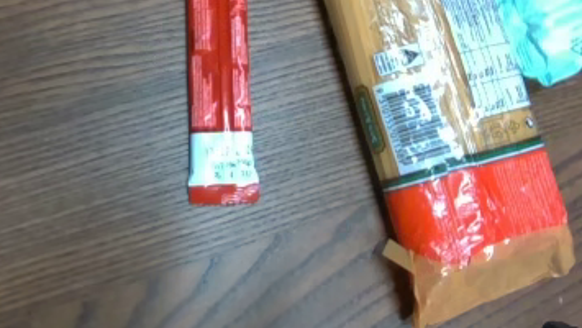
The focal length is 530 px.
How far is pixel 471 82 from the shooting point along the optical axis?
0.26 m

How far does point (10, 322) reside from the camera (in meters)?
0.23

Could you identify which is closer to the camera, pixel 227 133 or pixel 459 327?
pixel 227 133

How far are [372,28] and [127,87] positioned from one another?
0.394 ft

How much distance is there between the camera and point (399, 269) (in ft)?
0.89

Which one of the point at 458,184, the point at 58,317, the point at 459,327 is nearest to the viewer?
the point at 58,317

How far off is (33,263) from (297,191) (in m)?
0.13

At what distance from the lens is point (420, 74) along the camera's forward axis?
0.830 feet

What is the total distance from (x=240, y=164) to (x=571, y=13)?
18.4 cm

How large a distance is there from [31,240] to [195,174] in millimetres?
80

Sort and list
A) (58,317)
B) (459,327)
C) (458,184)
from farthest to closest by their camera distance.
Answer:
(459,327) → (458,184) → (58,317)

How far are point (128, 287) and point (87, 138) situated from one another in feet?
0.24

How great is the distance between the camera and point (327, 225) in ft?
0.87

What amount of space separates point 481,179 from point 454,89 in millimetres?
43

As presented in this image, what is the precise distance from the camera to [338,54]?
276 mm

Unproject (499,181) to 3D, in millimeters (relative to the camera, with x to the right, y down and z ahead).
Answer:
(95, 8, 255)

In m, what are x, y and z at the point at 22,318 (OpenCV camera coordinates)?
(-0.120, 0.069, 0.226)

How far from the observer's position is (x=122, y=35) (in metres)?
0.25

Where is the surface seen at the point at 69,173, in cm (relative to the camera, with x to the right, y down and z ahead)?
(-10.3, 0.4, 23.8)

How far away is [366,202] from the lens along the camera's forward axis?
0.889ft

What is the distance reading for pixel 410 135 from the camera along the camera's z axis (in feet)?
0.83

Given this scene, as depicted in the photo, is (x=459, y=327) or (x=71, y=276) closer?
(x=71, y=276)
